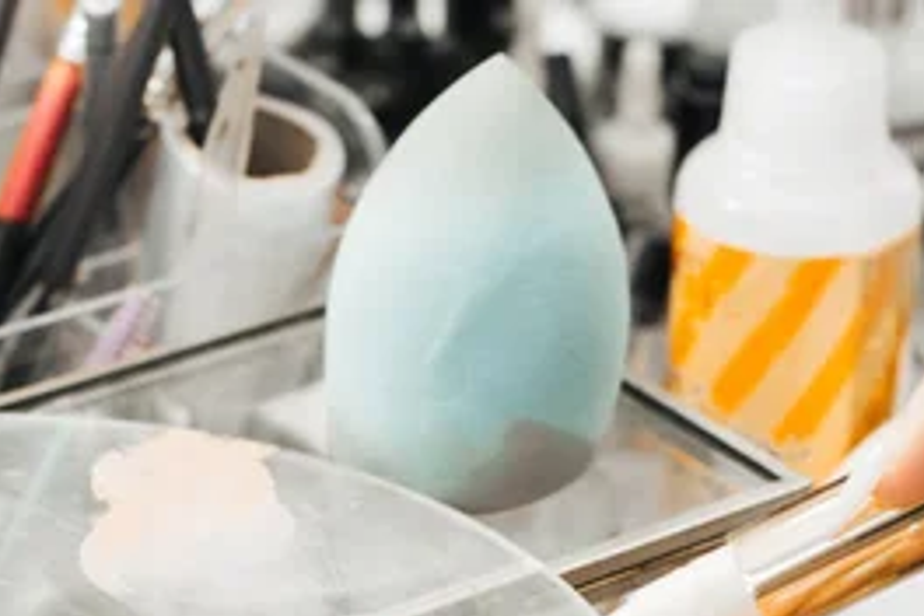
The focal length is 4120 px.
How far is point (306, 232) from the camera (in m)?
0.587
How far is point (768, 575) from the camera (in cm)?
48.0
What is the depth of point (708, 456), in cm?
56.3
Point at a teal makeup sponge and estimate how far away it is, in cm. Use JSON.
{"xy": [477, 302], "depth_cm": 52.6}
